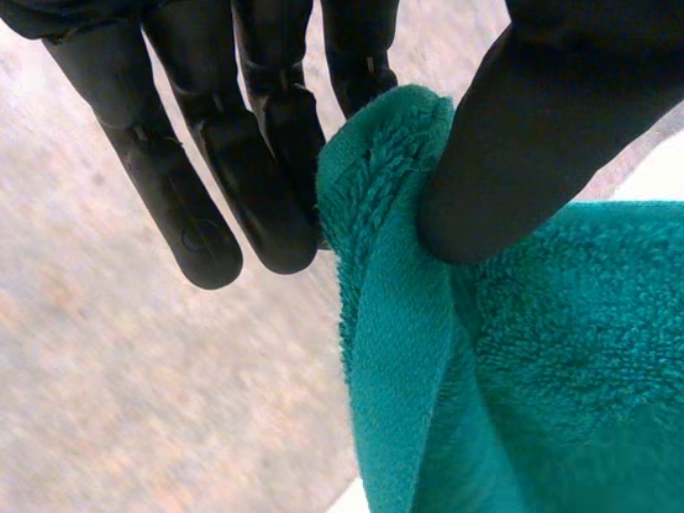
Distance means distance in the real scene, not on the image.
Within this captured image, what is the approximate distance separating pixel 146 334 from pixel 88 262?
4.17 inches

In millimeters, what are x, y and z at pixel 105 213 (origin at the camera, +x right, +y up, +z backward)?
(-276, 50, -565)

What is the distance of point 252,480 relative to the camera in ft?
1.873

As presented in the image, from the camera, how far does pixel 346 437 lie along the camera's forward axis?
2.019 ft

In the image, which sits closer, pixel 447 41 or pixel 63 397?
pixel 63 397

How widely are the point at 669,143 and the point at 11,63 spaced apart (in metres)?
0.979

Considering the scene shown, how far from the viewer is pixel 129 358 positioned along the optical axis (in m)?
0.549

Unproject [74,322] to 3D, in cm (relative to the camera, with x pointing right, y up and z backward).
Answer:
(-30.0, -7.4, -53.7)

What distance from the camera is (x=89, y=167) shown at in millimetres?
566

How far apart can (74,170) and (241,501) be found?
43.5 centimetres

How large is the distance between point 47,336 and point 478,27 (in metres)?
0.747

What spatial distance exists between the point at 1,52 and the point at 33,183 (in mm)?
156

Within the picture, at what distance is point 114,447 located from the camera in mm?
530

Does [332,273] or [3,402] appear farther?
[332,273]

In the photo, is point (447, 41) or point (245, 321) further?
point (447, 41)

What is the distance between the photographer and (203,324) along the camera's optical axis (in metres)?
0.580

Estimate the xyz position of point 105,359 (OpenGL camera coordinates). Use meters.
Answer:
(-0.268, -0.117, -0.541)

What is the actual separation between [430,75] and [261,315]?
1.431 ft

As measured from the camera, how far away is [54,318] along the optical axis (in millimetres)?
532

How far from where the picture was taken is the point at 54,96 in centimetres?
56.6

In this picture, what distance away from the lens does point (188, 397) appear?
22.14 inches
